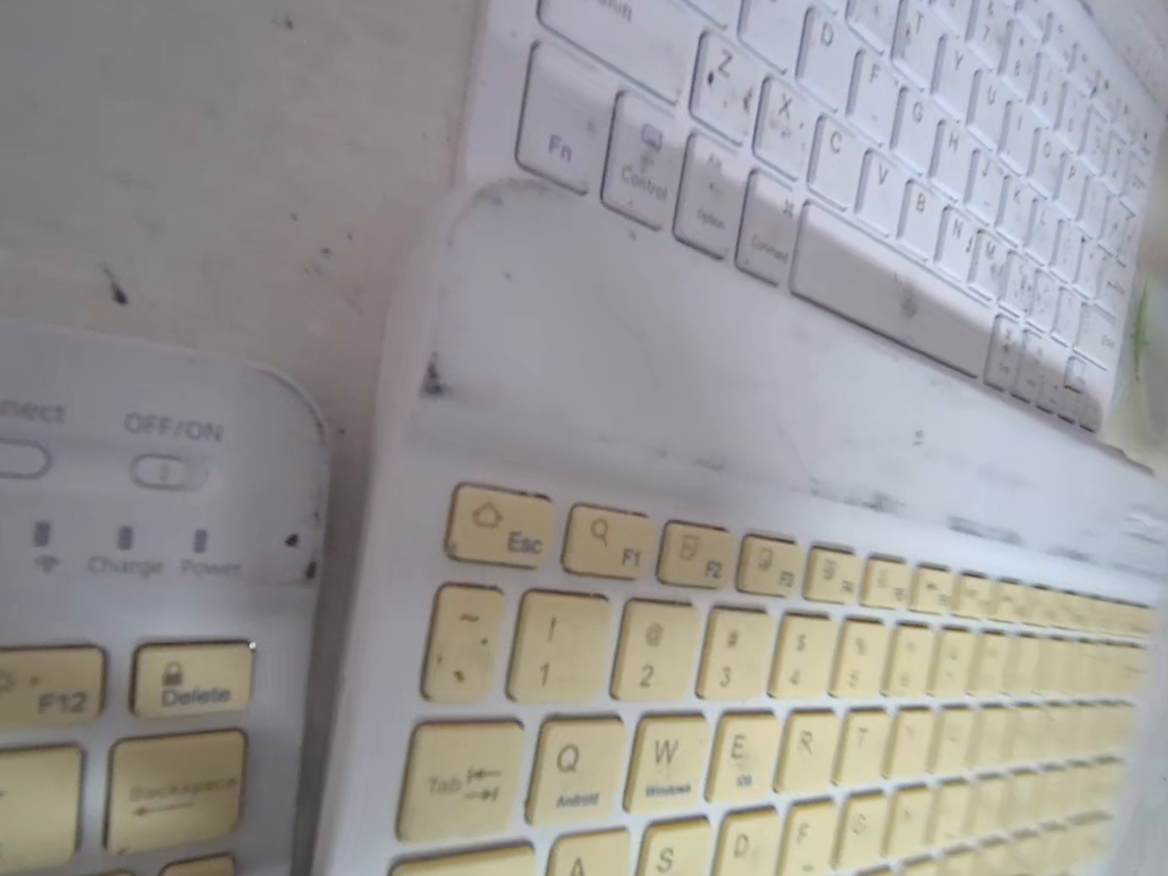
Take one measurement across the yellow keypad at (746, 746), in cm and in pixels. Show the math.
True size ≈ 1.5 cm
Opposite edges: (738, 801), (752, 713)
Size in the image = √((752 − 738)² + (801 − 713)²) = 89 px
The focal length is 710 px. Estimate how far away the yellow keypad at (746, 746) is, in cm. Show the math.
Distance from the camera = focal length × true size ÷ size in the image = 710 × 1.5 ÷ 89 = 12.0 cm
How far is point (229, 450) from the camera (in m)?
0.095
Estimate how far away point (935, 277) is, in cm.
18.5
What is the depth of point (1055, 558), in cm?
18.6
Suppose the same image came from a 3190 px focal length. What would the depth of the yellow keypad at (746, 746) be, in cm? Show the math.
Distance from the camera = focal length × true size ÷ size in the image = 3190 × 1.5 ÷ 89 = 53.8 cm
